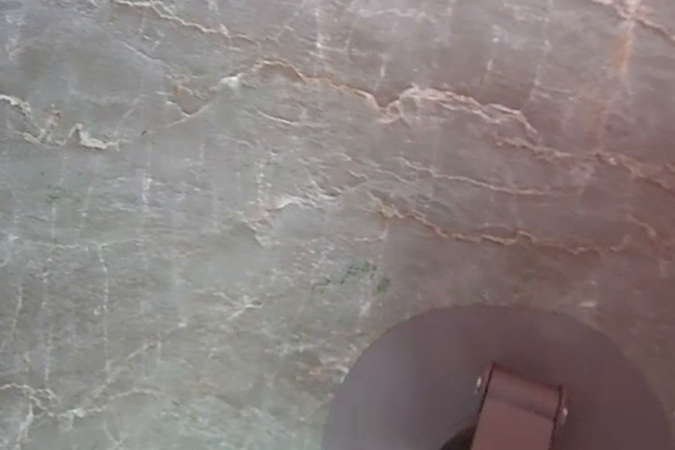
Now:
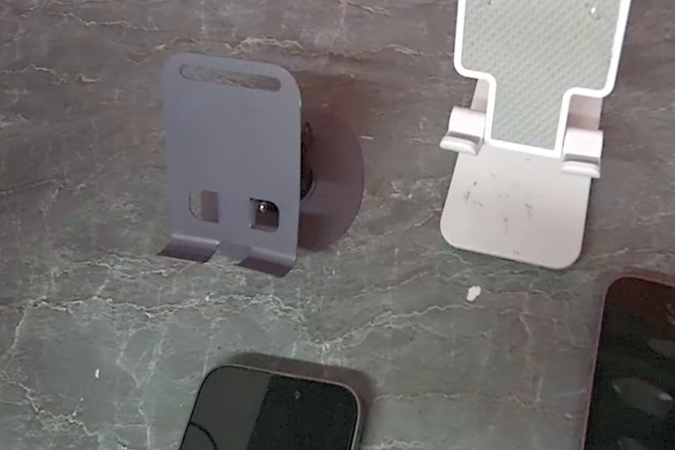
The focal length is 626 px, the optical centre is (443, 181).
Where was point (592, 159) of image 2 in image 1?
out of view
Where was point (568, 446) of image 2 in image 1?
out of view
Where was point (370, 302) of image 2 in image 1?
out of view
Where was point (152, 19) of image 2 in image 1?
[216, 7]
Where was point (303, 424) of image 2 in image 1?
out of view
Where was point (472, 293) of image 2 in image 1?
out of view
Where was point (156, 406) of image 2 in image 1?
out of view
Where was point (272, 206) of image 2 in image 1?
out of view
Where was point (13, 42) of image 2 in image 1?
out of view
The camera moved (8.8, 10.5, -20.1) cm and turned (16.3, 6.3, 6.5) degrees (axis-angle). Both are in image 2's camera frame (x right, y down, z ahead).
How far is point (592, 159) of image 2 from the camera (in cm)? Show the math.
Same point in image 1: out of view, so can't triangulate
Depth: about 26.4 cm
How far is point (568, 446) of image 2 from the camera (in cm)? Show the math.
Same point in image 1: out of view, so can't triangulate
Depth: about 25.1 cm
